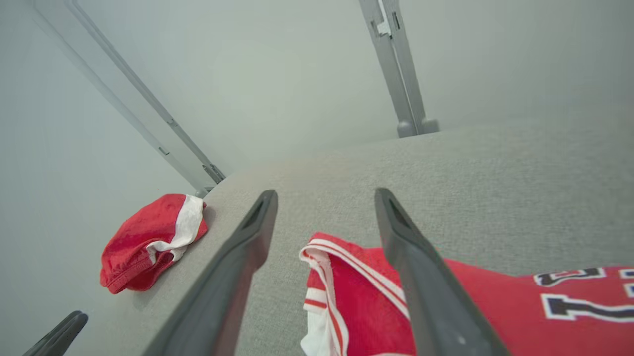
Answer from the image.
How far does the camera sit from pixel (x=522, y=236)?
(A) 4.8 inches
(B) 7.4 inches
B
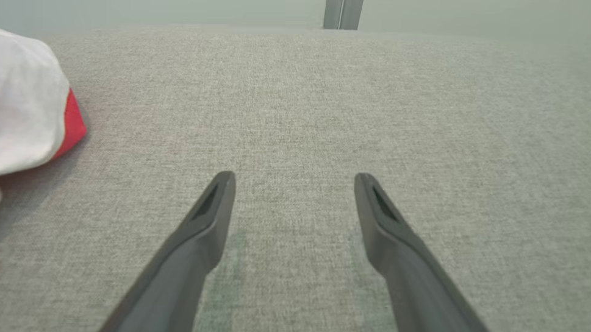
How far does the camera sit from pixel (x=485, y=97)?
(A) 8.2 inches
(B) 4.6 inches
A
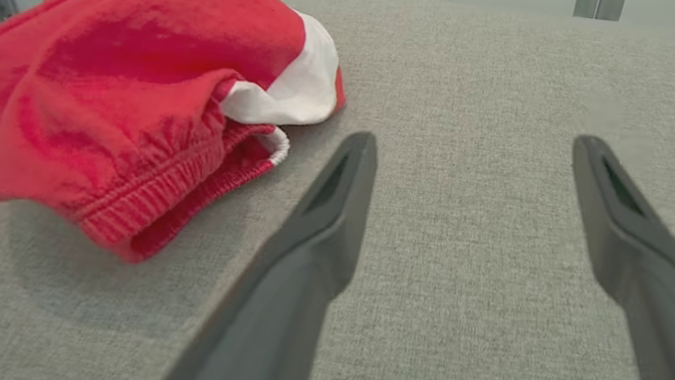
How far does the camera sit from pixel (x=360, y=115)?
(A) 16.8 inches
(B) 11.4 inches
B
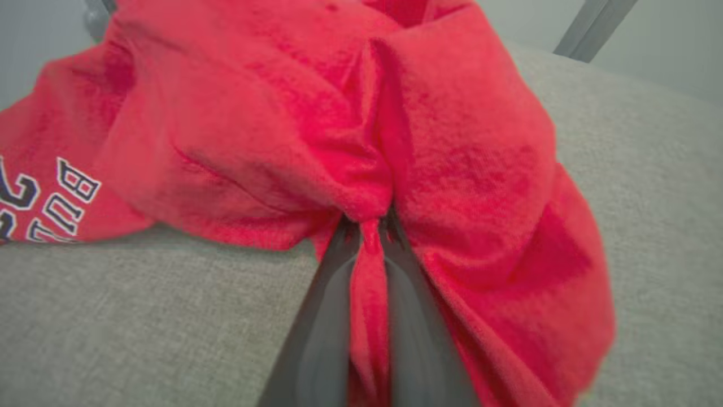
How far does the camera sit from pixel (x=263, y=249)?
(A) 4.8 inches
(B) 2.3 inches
A
